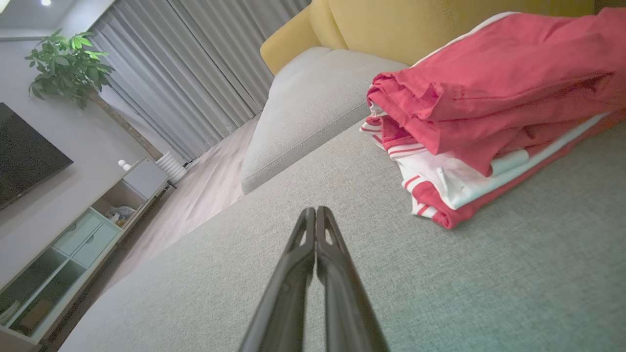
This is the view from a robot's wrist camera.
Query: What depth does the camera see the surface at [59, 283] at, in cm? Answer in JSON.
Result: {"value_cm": 165.6}
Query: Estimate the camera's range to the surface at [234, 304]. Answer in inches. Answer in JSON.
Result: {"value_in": 8.8}
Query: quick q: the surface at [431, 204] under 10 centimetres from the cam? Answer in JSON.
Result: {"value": false}
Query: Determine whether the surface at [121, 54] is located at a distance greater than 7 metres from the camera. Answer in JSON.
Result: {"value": false}
